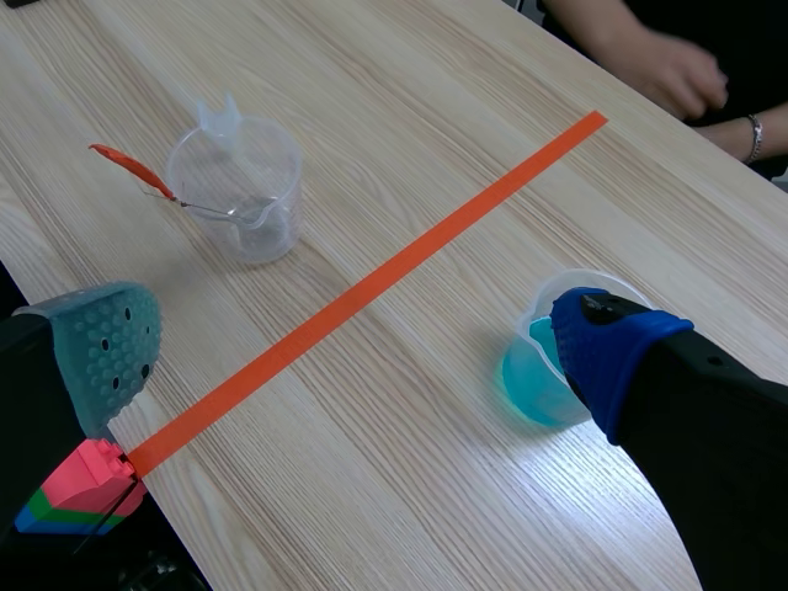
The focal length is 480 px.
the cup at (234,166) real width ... 9.9 cm
